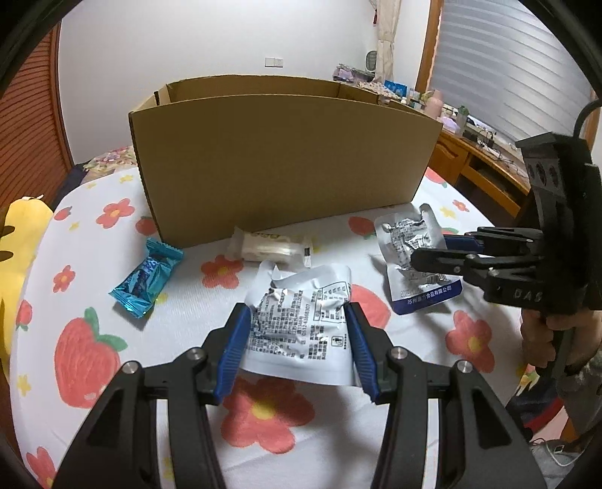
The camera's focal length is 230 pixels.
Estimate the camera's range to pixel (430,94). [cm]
Estimated at 120.3 cm.

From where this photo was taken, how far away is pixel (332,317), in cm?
Estimated at 10.5 cm.

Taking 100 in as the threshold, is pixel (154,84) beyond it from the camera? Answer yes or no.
No.

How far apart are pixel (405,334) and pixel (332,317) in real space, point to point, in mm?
Estimated: 86 mm.

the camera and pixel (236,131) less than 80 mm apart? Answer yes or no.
No.

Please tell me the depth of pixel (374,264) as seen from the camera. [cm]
Close to 20.1 cm.

